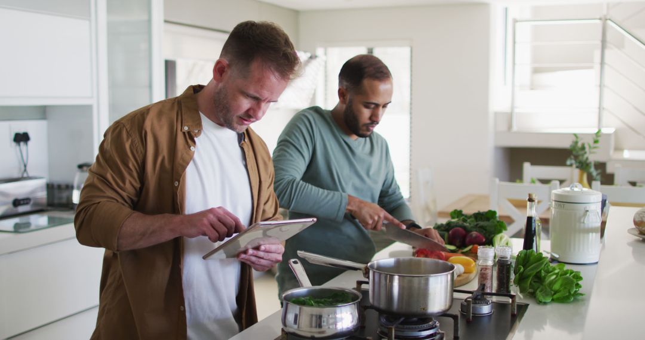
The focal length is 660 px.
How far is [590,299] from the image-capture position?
145 centimetres

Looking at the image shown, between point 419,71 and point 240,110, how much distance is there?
14.9ft

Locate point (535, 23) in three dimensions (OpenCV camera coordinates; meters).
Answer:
(1.89, -1.30, 5.87)

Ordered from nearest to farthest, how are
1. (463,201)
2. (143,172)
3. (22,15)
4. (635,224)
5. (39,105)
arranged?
(143,172)
(635,224)
(22,15)
(39,105)
(463,201)

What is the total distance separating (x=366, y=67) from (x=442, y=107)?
3805 millimetres

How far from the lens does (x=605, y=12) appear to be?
665cm

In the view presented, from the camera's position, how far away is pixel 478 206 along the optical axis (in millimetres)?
4809

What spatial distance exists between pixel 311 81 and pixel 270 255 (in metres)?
4.52

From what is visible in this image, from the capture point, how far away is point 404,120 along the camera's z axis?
6.39m

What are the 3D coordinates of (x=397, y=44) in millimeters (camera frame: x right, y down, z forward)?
(688, -1154, 6062)

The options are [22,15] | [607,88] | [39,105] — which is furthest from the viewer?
[607,88]

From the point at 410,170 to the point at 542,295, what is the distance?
4.64 m

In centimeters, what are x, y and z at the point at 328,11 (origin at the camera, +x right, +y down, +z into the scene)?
(5, -150, 625)

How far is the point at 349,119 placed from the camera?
7.46 ft

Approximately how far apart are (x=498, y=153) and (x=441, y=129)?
655 mm

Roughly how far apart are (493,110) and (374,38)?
4.15 ft

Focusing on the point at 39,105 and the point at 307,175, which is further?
the point at 39,105

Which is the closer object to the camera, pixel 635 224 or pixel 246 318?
pixel 246 318

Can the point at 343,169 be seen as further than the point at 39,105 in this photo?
No

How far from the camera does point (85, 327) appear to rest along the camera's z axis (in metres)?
3.14

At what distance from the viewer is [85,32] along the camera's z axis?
3301 mm

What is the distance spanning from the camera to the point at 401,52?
627 cm

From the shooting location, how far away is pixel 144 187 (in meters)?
1.58
